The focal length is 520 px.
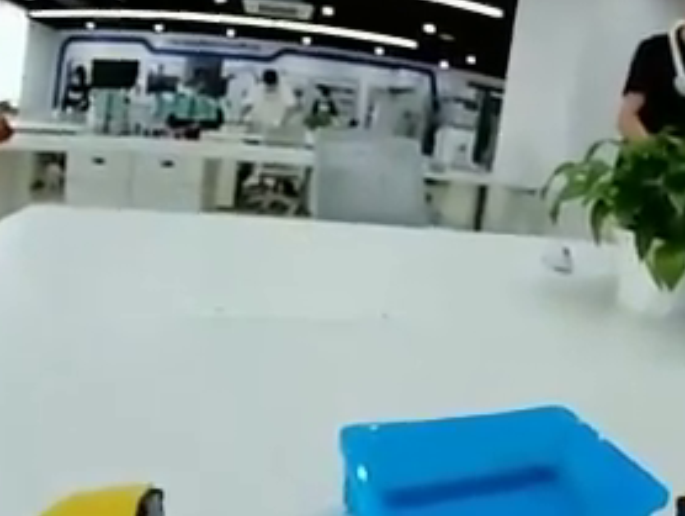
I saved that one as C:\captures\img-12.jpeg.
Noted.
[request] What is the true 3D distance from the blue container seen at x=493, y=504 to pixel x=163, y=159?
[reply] approx 251.5 centimeters
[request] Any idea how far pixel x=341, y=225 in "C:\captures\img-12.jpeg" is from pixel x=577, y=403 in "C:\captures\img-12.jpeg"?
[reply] The distance is about 75.6 centimeters.
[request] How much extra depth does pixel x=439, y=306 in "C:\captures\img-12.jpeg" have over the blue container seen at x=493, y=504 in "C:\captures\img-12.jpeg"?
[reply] 38.6 centimeters, approximately.
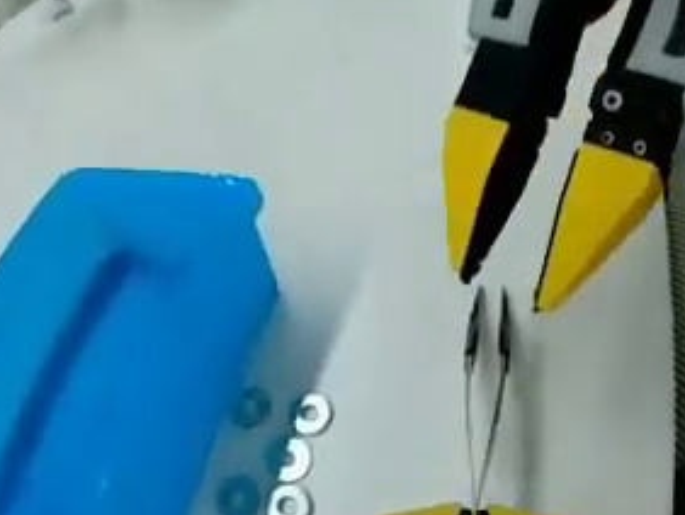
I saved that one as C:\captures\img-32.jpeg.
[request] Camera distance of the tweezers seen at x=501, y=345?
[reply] Approximately 18.5 centimeters.
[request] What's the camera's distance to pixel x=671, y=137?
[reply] It's 10.8 centimeters away.
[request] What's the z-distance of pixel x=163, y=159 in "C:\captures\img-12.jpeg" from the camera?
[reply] It's about 251.3 centimeters away.
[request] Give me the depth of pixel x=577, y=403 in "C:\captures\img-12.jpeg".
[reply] It's 45.2 centimeters away.
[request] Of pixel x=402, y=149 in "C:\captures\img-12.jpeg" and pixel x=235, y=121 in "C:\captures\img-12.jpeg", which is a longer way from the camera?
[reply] Probably pixel x=235, y=121 in "C:\captures\img-12.jpeg".
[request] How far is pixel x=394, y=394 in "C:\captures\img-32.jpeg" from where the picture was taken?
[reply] It's roughly 18.2 centimeters from the lens.
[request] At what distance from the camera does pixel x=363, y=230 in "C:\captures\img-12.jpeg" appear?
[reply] I'd say 112.7 centimeters.
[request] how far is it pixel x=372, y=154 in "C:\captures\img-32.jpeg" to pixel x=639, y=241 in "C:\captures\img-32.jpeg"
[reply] Straight line: 14.7 centimeters.
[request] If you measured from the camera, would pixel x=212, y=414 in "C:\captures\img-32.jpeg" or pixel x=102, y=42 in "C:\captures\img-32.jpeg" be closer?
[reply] Pixel x=212, y=414 in "C:\captures\img-32.jpeg" is in front.
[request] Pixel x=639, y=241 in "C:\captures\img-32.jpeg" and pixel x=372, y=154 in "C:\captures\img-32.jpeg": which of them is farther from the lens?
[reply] That's pixel x=372, y=154 in "C:\captures\img-32.jpeg".
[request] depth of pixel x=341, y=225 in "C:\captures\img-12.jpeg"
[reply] 114.2 centimeters or so.
